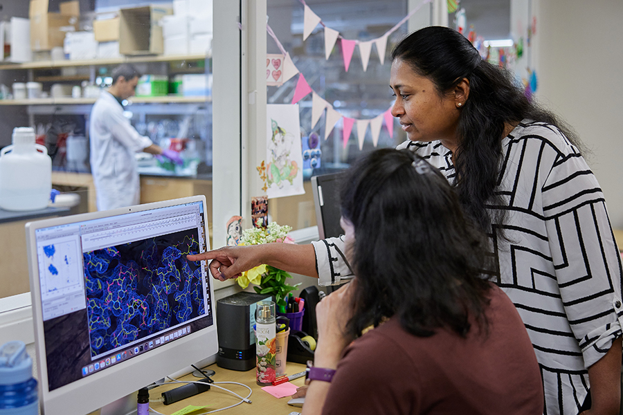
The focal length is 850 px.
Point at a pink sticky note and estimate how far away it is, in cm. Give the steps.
Position in the image: (281, 389)
Endpoints: (262, 390), (298, 387)
Apparent size = √((298 − 262)² + (390 − 387)²) = 36 px
Physical size ≈ 9.8 cm
Distance = focal length × physical size ÷ apparent size = 850 × 9.8 ÷ 36 = 231.4 cm
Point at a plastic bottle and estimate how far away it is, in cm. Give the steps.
Position in the image: (265, 343)
Endpoints: (265, 385), (266, 301)
Apparent size = √((266 − 265)² + (385 − 301)²) = 84 px
Physical size ≈ 23.7 cm
Distance = focal length × physical size ÷ apparent size = 850 × 23.7 ÷ 84 = 239.8 cm
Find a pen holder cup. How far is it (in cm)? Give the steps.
Position in the image: (281, 352)
Endpoints: (279, 375), (284, 330)
Apparent size = √((284 − 279)² + (375 − 330)²) = 45 px
Physical size ≈ 13.0 cm
Distance = focal length × physical size ÷ apparent size = 850 × 13.0 ÷ 45 = 245.6 cm
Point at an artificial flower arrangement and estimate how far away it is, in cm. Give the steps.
Position in the image: (268, 272)
Endpoints: (264, 227), (277, 310)
Apparent size = √((277 − 264)² + (310 − 227)²) = 84 px
Physical size ≈ 25.6 cm
Distance = focal length × physical size ÷ apparent size = 850 × 25.6 ÷ 84 = 259.0 cm
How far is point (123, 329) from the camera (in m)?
1.987
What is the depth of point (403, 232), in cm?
170.8
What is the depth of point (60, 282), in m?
1.864
